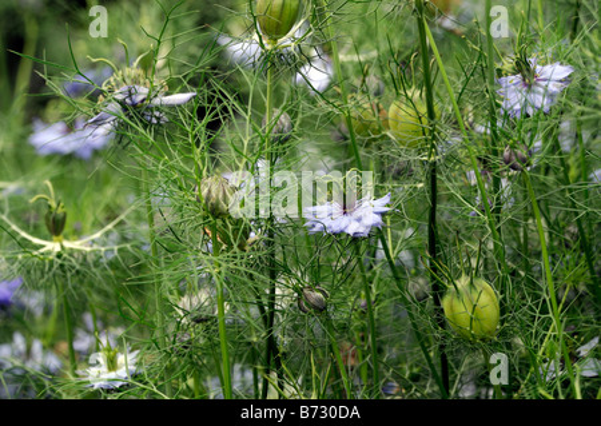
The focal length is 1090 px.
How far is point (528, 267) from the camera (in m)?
0.456
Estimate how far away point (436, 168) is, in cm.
43.1
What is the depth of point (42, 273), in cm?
52.7
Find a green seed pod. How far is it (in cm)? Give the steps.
Pixel: (472, 309)
Edge pixels: (460, 278), (485, 339)
Span in the image = sqrt((485 - 460)^2 + (339 - 278)^2) = 66 px
True span ≈ 2.4 cm
Depth = focal length * true span / span in the image = 1090 * 2.4 / 66 = 39.6 cm
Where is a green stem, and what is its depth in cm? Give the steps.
Pixel: (270, 234)
Edge pixels: (265, 397), (270, 52)
Span in the image = sqrt((270 - 265)^2 + (397 - 52)^2) = 345 px
True span ≈ 13.9 cm
Depth = focal length * true span / span in the image = 1090 * 13.9 / 345 = 43.9 cm
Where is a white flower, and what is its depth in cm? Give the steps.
Pixel: (138, 102)
Edge pixels: (86, 123), (195, 95)
Span in the image = sqrt((195 - 86)^2 + (123 - 95)^2) = 113 px
True span ≈ 4.4 cm
Depth = focal length * true span / span in the image = 1090 * 4.4 / 113 = 42.4 cm
